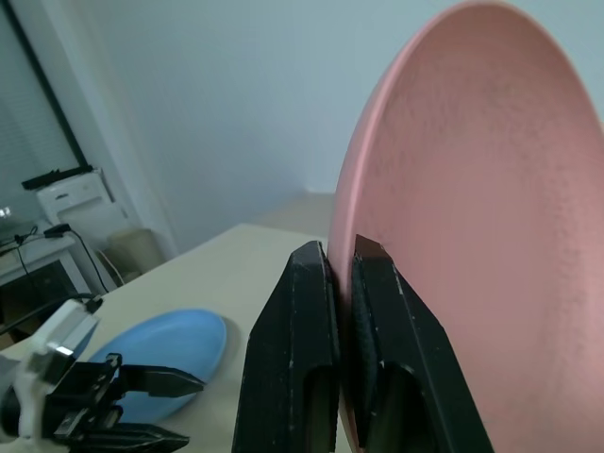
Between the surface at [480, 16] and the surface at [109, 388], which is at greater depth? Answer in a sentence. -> For the surface at [480, 16] versus the surface at [109, 388], the deeper object is the surface at [109, 388].
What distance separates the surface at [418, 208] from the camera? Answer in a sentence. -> Seen from the camera, the surface at [418, 208] lies at a depth of 4.9 inches.
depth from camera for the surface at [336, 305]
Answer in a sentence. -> The camera sees the surface at [336, 305] at a depth of 3.0 inches.
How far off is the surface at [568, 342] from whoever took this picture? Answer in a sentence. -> The surface at [568, 342] is at a depth of 6.6 inches.
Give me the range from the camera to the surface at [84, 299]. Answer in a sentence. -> Measured from the camera, the surface at [84, 299] is 10.8 inches away.
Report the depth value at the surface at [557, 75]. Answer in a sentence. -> Relative to the camera, the surface at [557, 75] sits at a depth of 6.1 inches.
